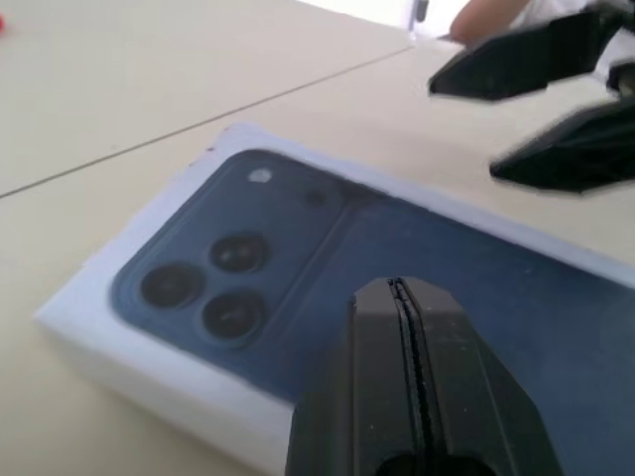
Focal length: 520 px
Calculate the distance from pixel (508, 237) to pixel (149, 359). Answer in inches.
4.3 in
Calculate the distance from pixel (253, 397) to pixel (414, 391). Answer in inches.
2.7 in
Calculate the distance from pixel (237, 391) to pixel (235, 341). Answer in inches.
0.5 in
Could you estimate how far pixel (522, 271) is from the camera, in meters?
0.151 m
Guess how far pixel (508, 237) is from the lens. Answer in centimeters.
15.8 cm
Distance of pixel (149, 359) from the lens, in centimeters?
12.7 cm
